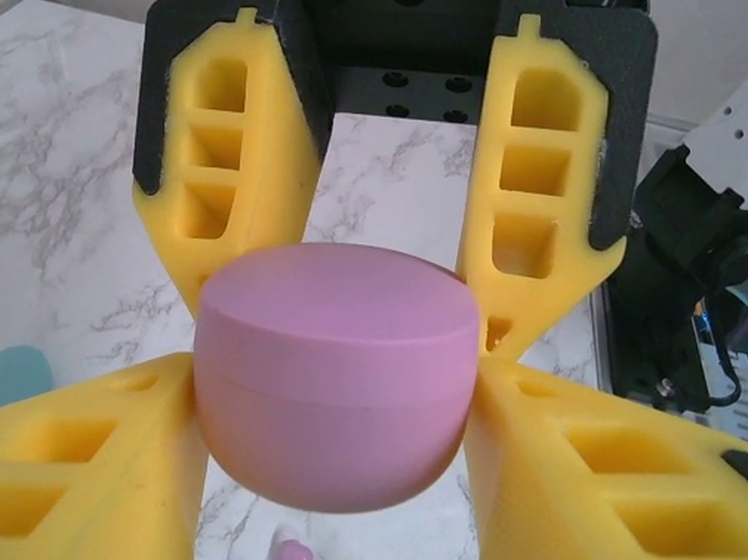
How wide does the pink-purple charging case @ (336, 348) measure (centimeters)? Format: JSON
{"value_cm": 3.5}
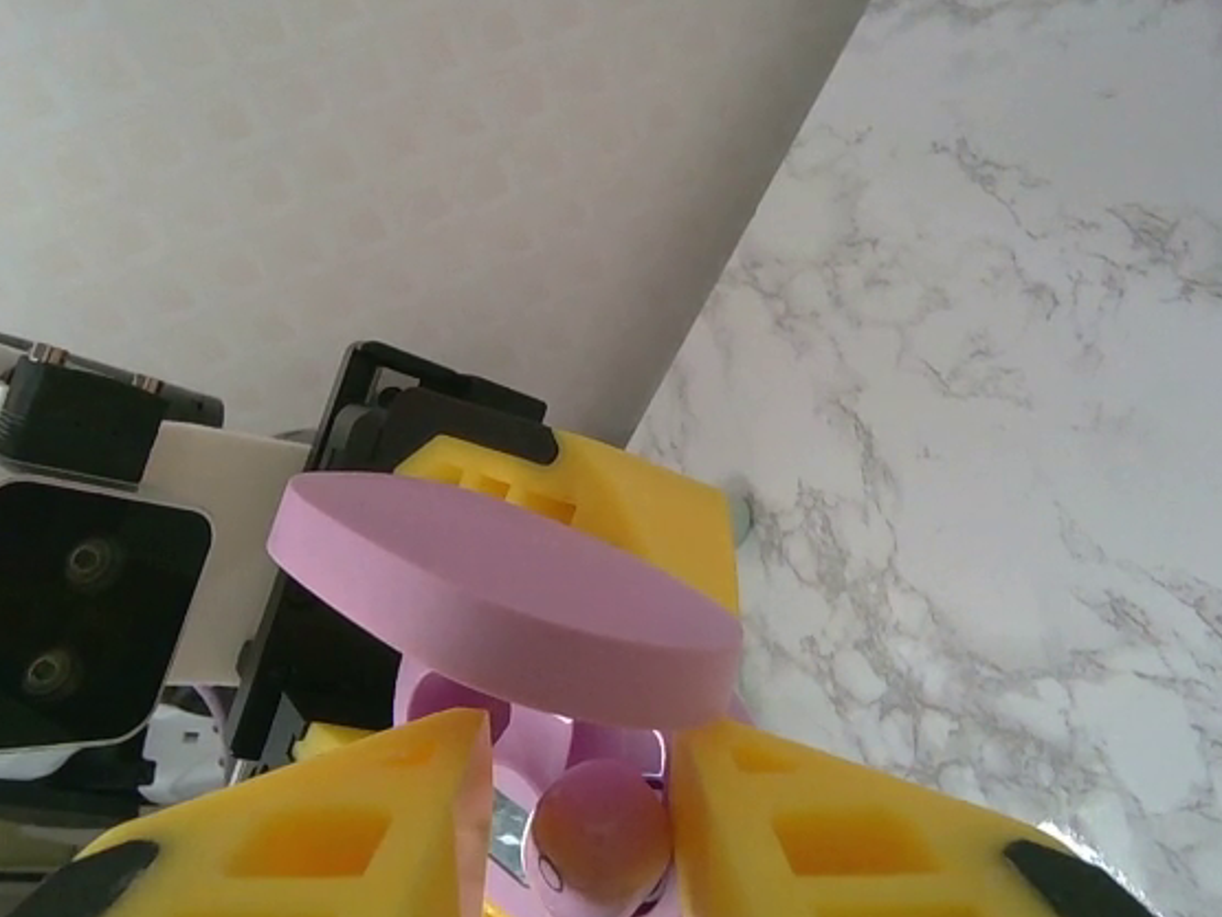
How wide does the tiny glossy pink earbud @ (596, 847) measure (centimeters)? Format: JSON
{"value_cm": 1.8}
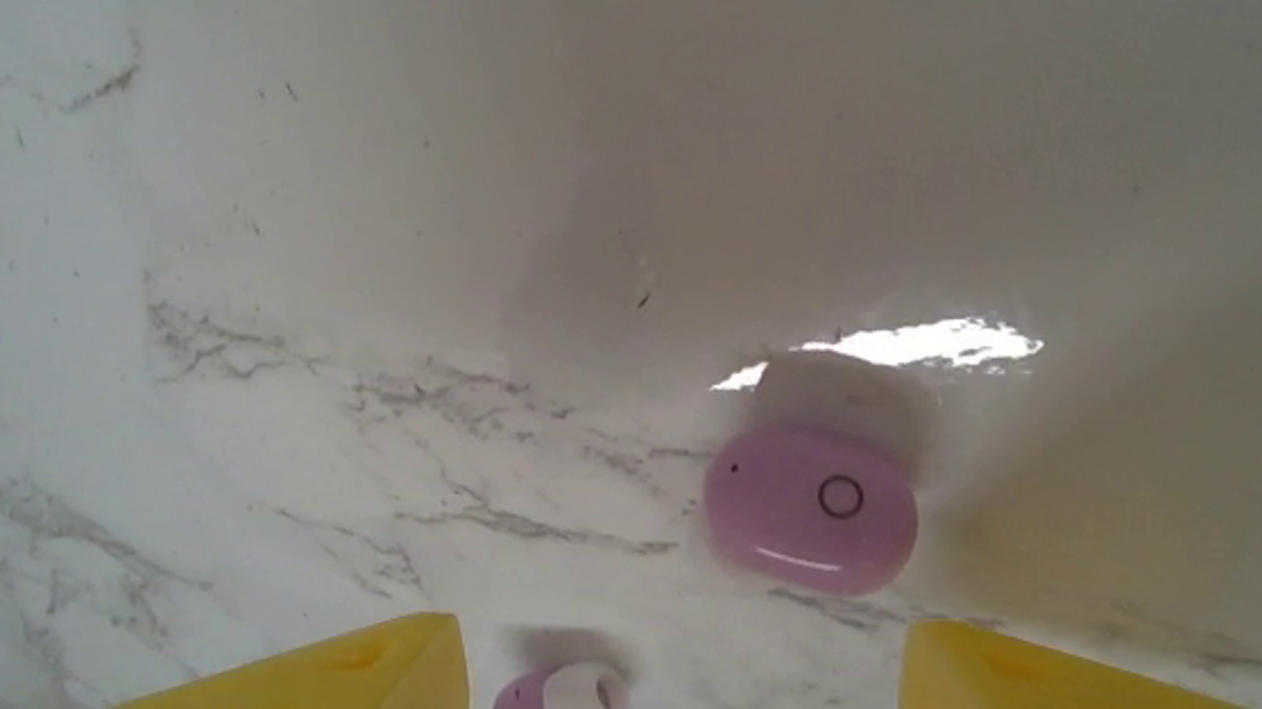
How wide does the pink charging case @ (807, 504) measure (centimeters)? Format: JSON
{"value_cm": 2.1}
